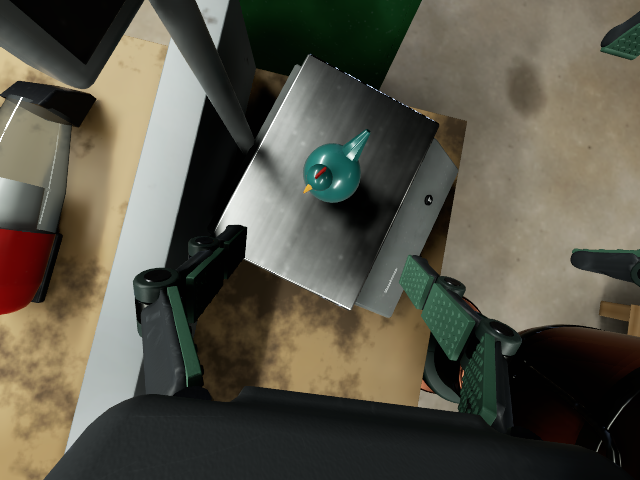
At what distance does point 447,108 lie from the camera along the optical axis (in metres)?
1.430

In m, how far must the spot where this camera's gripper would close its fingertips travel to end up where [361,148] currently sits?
0.184

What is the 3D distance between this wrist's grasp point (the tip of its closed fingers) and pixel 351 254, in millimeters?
188

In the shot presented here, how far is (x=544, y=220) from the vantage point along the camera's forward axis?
144.3cm

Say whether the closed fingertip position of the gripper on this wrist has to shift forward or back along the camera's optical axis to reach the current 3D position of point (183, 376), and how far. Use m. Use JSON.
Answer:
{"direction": "back", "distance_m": 0.107}

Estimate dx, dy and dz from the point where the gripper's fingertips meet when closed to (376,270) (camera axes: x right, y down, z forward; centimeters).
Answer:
(8.3, 3.3, 20.8)

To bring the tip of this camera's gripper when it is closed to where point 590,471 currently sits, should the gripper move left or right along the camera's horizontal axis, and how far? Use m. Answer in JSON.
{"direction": "right", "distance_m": 0.040}

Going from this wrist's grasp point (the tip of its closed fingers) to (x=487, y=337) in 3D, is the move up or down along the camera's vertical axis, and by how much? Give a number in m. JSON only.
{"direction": "down", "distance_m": 0.026}

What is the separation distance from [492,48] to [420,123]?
172.5 centimetres

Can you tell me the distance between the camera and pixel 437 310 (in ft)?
0.437

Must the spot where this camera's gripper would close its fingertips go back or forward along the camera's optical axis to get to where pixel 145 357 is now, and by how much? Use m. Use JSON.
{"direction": "back", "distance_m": 0.096}

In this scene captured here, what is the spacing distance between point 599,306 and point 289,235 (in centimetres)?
207.3

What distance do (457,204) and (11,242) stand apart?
1.645 meters

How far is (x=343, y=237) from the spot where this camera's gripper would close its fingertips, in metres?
0.187

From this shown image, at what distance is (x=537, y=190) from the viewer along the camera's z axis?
144.9 cm

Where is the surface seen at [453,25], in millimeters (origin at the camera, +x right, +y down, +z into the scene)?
(804, -1292, 1457)

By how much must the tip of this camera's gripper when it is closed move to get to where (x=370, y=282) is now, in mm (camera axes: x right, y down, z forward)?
(74, 51, 206)

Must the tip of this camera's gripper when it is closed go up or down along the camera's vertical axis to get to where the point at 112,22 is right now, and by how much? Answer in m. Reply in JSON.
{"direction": "up", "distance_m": 0.123}

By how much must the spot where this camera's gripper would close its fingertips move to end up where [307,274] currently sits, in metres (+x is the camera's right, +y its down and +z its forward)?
(-0.023, 0.035, 0.178)

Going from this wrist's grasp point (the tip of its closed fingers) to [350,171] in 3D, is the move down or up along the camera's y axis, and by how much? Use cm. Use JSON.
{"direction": "up", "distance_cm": 10.0}
